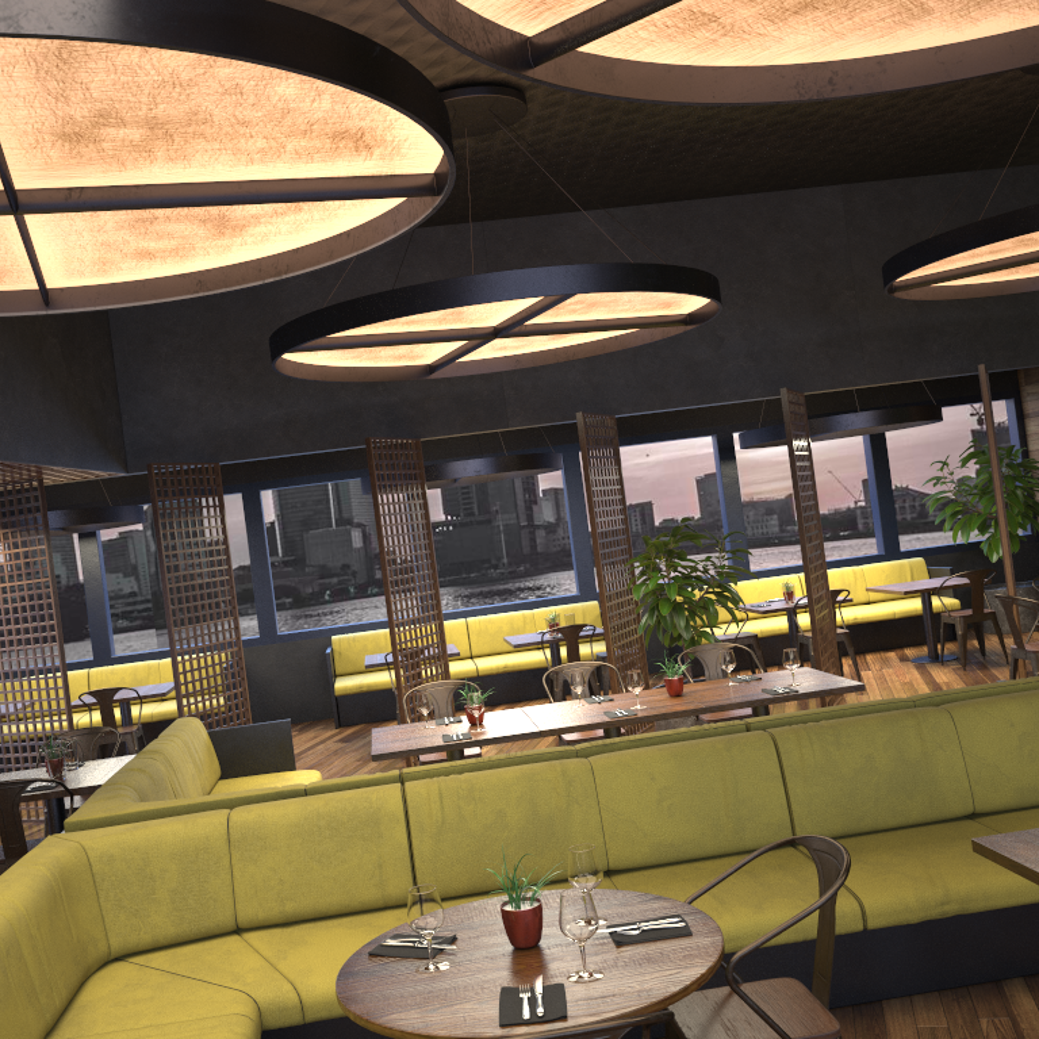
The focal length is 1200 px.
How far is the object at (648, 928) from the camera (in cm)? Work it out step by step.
Edges: (609, 935), (687, 924)
Real size ≈ 21.0 cm
Size in pixels = √((687 - 609)² + (935 - 924)²) = 79 px
Distance from the camera = focal length × real size / size in pixels = 1200 × 21.0 / 79 = 319.0 cm
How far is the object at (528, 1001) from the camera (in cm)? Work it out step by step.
Edges: (499, 1003), (566, 1003)
Real size ≈ 15.8 cm
Size in pixels = 566 - 499 = 67 px
Distance from the camera = focal length × real size / size in pixels = 1200 × 15.8 / 67 = 283.0 cm
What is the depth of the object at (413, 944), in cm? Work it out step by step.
Edges: (374, 946), (456, 947)
Real size ≈ 22.2 cm
Size in pixels = √((456 - 374)² + (947 - 946)²) = 82 px
Distance from the camera = focal length × real size / size in pixels = 1200 × 22.2 / 82 = 324.9 cm
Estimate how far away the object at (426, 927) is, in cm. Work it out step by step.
Edges: (422, 884), (432, 971)
Real size ≈ 22.7 cm
Size in pixels = √((432 - 422)² + (971 - 884)²) = 88 px
Distance from the camera = focal length × real size / size in pixels = 1200 × 22.7 / 88 = 309.5 cm
